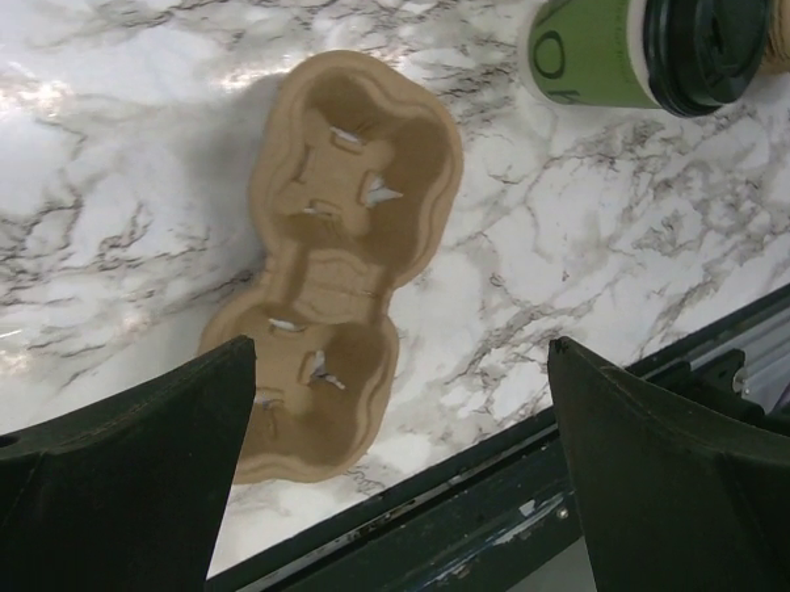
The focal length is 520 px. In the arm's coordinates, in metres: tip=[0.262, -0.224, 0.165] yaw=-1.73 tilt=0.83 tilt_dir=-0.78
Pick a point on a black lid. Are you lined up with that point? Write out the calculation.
Black lid: pixel (706, 17)
Where the gripper would land if lowered straight down: (280, 277)
Error right in the image ≈ 0.173 m
Error up in the image ≈ 0.117 m
Image right, in the arm's axes = (cos(yaw), sin(yaw)) = (cos(-1.73), sin(-1.73)) = (-0.159, -0.987)
Image up, in the arm's axes = (-sin(yaw), cos(yaw)) = (0.987, -0.159)
Move = error right × image right + error up × image up = 0.173 × (-0.159, -0.987) + 0.117 × (0.987, -0.159) = (0.088, -0.189) m
Target = tip + move = (0.262, -0.224) + (0.088, -0.189) = (0.350, -0.413) m
Distance to move = √(0.088² + (-0.189)²) = 0.208 m
Lined up (within 0.02 m)? 0.208 ≥ 0.02, so no
